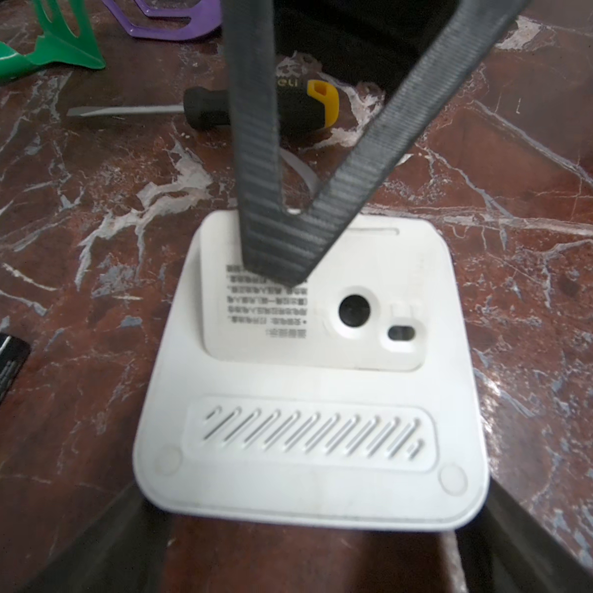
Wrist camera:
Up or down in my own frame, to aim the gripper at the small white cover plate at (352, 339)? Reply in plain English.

In the gripper's frame, pointing straight at the small white cover plate at (352, 339) requires the gripper to move up.

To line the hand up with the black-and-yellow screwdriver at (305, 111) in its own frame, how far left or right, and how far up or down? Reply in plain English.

To line the gripper up with the black-and-yellow screwdriver at (305, 111) in its own frame, it should move 0.4cm to the left and 8.9cm up.

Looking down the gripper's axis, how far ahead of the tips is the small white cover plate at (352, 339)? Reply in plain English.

Moving straight along its axis, the tool tip reaches the level of the small white cover plate at (352, 339) after 0.7cm.

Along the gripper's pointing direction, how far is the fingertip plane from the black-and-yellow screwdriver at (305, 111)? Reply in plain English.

The gripper's remaining advance to be level with the black-and-yellow screwdriver at (305, 111) is 14.2cm.

